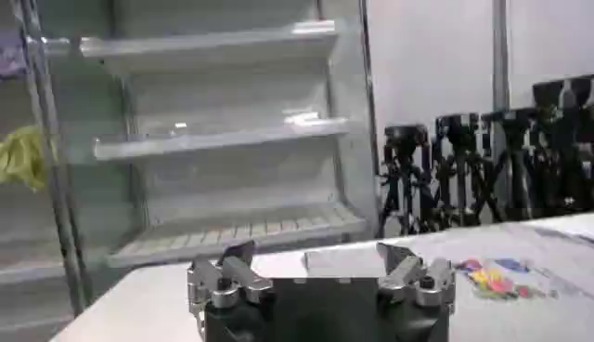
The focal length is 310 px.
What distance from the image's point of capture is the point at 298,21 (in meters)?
1.454

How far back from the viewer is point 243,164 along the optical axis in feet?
4.673

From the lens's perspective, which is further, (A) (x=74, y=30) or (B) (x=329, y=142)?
(B) (x=329, y=142)

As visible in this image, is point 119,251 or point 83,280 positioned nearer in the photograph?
point 83,280

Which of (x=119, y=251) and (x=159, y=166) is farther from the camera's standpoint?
(x=159, y=166)

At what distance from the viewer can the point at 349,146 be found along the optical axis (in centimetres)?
122.8

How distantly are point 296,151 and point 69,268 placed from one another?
3.117ft

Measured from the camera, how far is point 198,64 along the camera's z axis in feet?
4.288

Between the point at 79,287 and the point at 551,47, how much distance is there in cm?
259.8

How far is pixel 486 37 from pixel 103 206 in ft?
7.009

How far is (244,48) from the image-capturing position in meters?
1.171

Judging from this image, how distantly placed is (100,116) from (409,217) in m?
1.266

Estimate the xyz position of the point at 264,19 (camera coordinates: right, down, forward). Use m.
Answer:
(-0.158, -0.724, 1.426)

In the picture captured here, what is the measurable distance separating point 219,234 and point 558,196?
1.395 meters

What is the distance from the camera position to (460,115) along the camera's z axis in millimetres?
1308

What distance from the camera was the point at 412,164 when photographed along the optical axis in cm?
127.0

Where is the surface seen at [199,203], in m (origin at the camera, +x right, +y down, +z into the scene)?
(-0.456, 0.133, 1.415)

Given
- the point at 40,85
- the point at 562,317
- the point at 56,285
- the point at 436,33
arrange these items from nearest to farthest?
the point at 562,317 → the point at 40,85 → the point at 56,285 → the point at 436,33

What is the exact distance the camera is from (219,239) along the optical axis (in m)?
1.103

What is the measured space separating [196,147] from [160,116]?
469 millimetres

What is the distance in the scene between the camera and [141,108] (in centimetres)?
137.5

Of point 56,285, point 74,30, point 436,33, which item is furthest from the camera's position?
point 436,33

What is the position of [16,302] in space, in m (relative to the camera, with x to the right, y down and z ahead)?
(-1.137, 0.514, 1.234)
